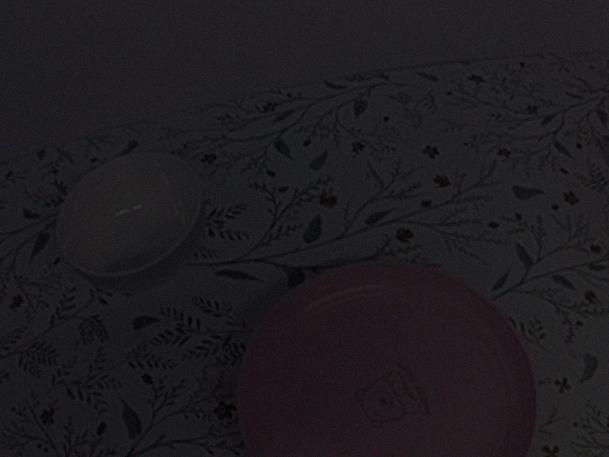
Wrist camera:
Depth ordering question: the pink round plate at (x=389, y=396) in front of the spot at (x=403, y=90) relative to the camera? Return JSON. {"estimate": true}
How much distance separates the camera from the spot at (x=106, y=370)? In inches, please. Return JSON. {"estimate_in": 14.4}
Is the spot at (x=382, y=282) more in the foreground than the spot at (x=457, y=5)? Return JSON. {"estimate": true}
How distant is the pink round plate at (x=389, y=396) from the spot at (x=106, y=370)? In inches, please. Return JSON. {"estimate_in": 8.2}
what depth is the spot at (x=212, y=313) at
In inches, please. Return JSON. {"estimate_in": 15.4}
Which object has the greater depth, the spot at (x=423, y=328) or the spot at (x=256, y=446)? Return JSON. {"estimate": "spot at (x=423, y=328)"}
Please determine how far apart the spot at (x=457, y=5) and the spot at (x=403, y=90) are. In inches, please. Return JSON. {"estimate_in": 4.5}
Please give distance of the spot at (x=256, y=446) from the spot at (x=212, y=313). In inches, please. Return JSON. {"estimate_in": 4.7}
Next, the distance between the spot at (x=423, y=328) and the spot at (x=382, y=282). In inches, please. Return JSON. {"estimate_in": 1.8}
